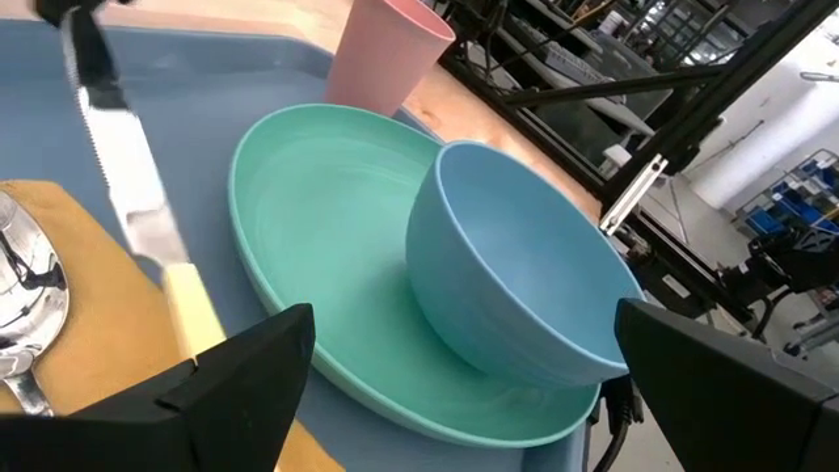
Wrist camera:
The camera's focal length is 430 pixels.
Operator: would 8.1 centimetres of forward travel leave the gripper short of the turquoise plate seen at 316,223
Return a boolean.
Robot: True
Operator: Where in the image do you see the blue bowl, and how far from the camera (in centimeters)?
Robot: 525,277, 29.3 centimetres
